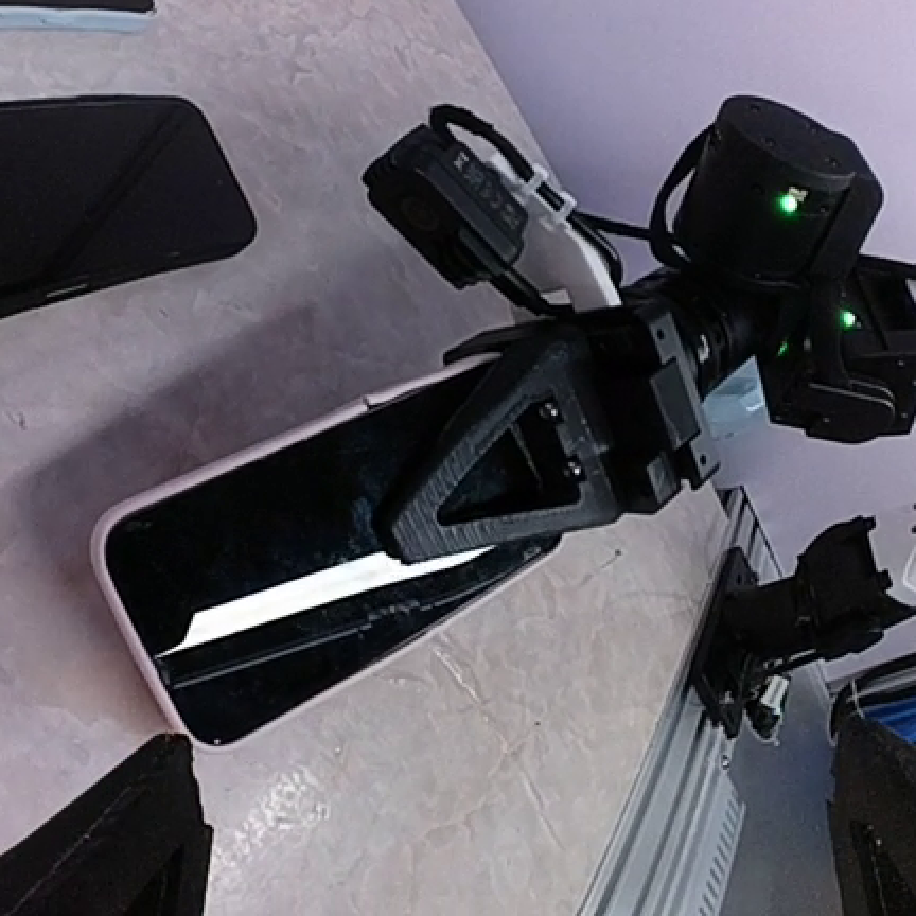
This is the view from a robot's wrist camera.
Looking at the image, how far left or right of the fingertips is the phone at (18, 206)?
(A) 15.7 centimeters to the right
(B) 15.7 centimeters to the left
B
which way in the cam pic up or down so the jaws face the phone at (18, 206)
(A) down
(B) up
B
Along the tool's pointing axis, how far past the tip is the phone at (18, 206)?
(A) 8.6 centimeters
(B) 24.6 centimeters
(C) 14.5 centimeters
(D) 41.5 centimeters
C
